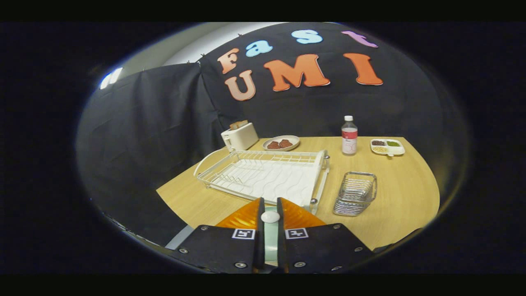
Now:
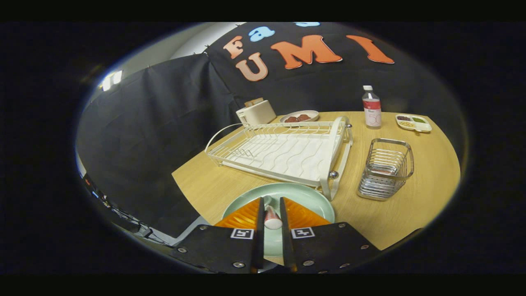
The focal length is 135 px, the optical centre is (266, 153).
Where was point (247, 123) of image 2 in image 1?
[232, 147]
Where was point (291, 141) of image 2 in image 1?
[276, 167]
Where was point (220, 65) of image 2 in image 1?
[209, 80]
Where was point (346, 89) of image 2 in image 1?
[328, 115]
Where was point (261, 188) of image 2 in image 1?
hidden
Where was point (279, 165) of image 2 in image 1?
[267, 193]
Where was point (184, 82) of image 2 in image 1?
[172, 95]
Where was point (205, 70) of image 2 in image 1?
[194, 82]
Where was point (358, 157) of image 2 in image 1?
[333, 183]
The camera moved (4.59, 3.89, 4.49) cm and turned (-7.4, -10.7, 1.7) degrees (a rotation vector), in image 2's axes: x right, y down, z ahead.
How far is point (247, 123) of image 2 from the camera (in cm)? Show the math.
Match in image 1: (232, 147)
Lens distortion: too large to triangulate
Depth by eye ≈ 70.5 cm
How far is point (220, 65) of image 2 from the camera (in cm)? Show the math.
Match in image 1: (209, 80)
Lens distortion: too large to triangulate
Depth by eye ≈ 86.5 cm
